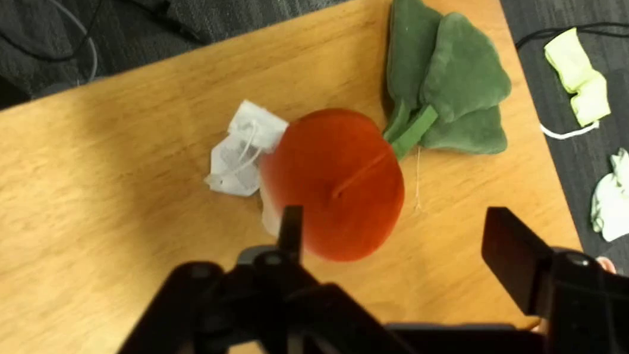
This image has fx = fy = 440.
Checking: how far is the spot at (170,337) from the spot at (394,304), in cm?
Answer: Approximately 22.4 cm
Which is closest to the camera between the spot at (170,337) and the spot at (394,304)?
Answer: The spot at (170,337)
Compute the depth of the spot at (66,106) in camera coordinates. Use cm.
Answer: Approximately 22.5 cm
